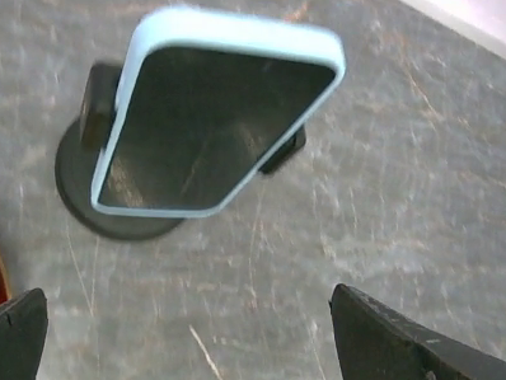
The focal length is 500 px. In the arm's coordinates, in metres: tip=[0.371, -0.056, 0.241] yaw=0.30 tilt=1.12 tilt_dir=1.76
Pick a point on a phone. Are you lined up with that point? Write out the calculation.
Phone: at (219, 85)
Spot straight below the gripper: (119, 334)
Error right in the image ≈ 0.012 m
Error up in the image ≈ 0.075 m
Image right, in the arm's axes = (cos(yaw), sin(yaw)) = (cos(0.30), sin(0.30)) = (0.955, 0.296)
Image up, in the arm's axes = (-sin(yaw), cos(yaw)) = (-0.296, 0.955)
Move = error right × image right + error up × image up = 0.012 × (0.955, 0.296) + 0.075 × (-0.296, 0.955) = (-0.011, 0.075) m
New position = tip + move = (0.371, -0.056) + (-0.011, 0.075) = (0.360, 0.019) m
Distance to move = √((-0.011)² + 0.075²) = 0.076 m
Lined up (within 0.02 m)? 0.076 ≥ 0.02, so no
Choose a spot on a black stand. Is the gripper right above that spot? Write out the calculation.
Black stand: at (87, 135)
Spot straight below the gripper: (119, 334)
Error right in the image ≈ -0.031 m
Error up in the image ≈ 0.071 m
Image right, in the arm's axes = (cos(yaw), sin(yaw)) = (cos(0.30), sin(0.30)) = (0.955, 0.296)
Image up, in the arm's axes = (-sin(yaw), cos(yaw)) = (-0.296, 0.955)
Move = error right × image right + error up × image up = -0.031 × (0.955, 0.296) + 0.071 × (-0.296, 0.955) = (-0.051, 0.059) m
New position = tip + move = (0.371, -0.056) + (-0.051, 0.059) = (0.320, 0.003) m
Distance to move = √((-0.051)² + 0.059²) = 0.078 m
Lined up (within 0.02 m)? 0.078 ≥ 0.02, so no
